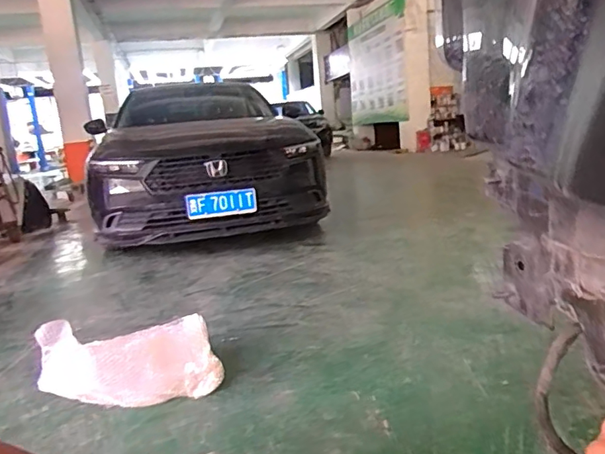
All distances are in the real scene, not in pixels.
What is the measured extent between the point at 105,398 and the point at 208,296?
1.162 metres

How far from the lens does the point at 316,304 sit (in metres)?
2.489

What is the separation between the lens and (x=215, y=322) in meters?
2.276

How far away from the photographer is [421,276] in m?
2.853

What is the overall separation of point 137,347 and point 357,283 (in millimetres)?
1466

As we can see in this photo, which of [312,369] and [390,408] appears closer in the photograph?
[390,408]

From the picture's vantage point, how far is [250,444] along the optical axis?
54.56 inches

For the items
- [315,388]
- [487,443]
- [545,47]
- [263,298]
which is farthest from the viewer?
[263,298]

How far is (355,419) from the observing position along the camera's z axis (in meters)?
1.465

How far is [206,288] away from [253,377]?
43.32 inches

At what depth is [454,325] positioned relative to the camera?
6.886ft

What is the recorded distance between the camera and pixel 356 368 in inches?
70.28

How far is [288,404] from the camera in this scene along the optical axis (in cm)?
157.1

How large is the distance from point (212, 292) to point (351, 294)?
2.414 feet

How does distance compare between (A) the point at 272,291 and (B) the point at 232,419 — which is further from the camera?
(A) the point at 272,291

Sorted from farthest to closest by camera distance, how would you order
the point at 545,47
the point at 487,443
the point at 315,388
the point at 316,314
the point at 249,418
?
the point at 316,314 > the point at 315,388 > the point at 249,418 > the point at 487,443 > the point at 545,47

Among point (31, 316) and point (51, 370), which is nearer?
point (51, 370)

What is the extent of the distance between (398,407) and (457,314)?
0.850 meters

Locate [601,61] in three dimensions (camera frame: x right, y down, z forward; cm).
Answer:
(11.2, -6.2, 18.9)

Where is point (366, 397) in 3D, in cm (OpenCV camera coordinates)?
(20.3, 54.0, 159.3)

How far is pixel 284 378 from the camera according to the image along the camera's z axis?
68.30 inches

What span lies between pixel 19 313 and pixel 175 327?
1.390 m

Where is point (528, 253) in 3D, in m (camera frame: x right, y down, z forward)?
(0.176, 0.020, 0.390)
